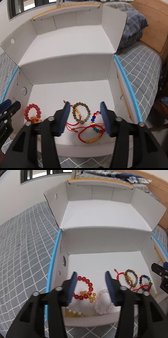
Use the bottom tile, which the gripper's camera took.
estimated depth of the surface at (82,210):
0.264 m
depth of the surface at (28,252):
0.320 m
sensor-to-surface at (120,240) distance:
0.256 m
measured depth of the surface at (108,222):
0.223 m
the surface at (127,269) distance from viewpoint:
0.244 m
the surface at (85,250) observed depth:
0.285 m
